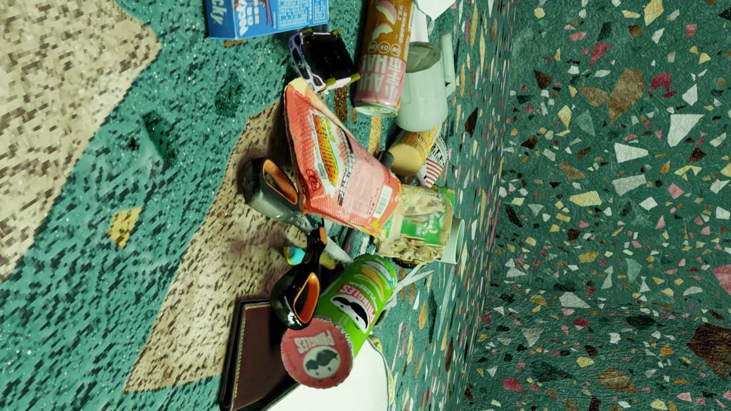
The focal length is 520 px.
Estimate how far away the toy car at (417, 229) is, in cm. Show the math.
Edge pixels: (425, 187), (410, 263)
Actual span across the line of sight ≈ 13.3 cm
Span in the image = √((425 - 410)² + (263 - 187)²) = 77 px
Depth = focal length × actual span / span in the image = 520 × 13.3 / 77 = 89.8 cm
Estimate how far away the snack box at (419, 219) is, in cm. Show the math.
Edge pixels: (375, 236), (449, 236)
Actual span across the line of sight ≈ 11.6 cm
Span in the image = 449 - 375 = 74 px
Depth = focal length × actual span / span in the image = 520 × 11.6 / 74 = 81.5 cm
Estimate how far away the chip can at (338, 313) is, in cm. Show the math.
Edge pixels: (369, 254), (301, 383)
Actual span across the line of sight ≈ 16.5 cm
Span in the image = √((369 - 301)² + (383 - 254)²) = 146 px
Depth = focal length × actual span / span in the image = 520 × 16.5 / 146 = 58.8 cm
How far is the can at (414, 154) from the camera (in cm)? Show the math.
Edge pixels: (439, 125), (411, 176)
Actual span across the line of sight ≈ 9.3 cm
Span in the image = √((439 - 411)² + (176 - 125)²) = 58 px
Depth = focal length × actual span / span in the image = 520 × 9.3 / 58 = 83.4 cm
